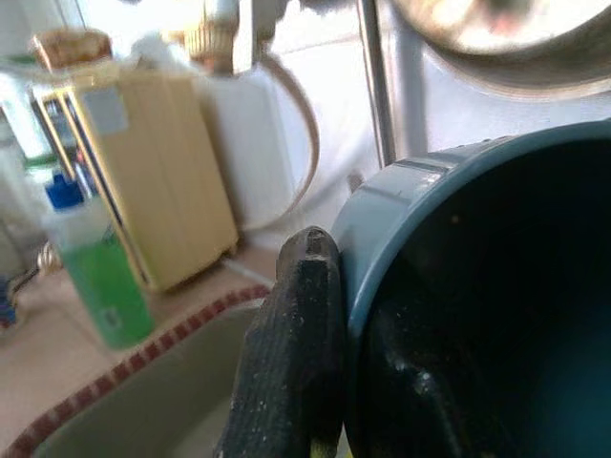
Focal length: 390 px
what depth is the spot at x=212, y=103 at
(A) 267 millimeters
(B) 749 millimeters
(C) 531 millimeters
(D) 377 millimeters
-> (C) 531 millimeters
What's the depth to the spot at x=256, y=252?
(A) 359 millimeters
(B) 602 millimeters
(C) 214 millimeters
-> (B) 602 millimeters
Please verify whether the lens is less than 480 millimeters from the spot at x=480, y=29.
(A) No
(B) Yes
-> (B) Yes
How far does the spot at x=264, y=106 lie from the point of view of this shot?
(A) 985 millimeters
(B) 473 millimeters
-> (B) 473 millimeters
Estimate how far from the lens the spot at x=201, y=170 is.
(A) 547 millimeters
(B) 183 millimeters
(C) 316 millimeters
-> (A) 547 millimeters
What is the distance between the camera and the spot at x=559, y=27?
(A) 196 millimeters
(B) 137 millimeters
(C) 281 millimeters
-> (A) 196 millimeters
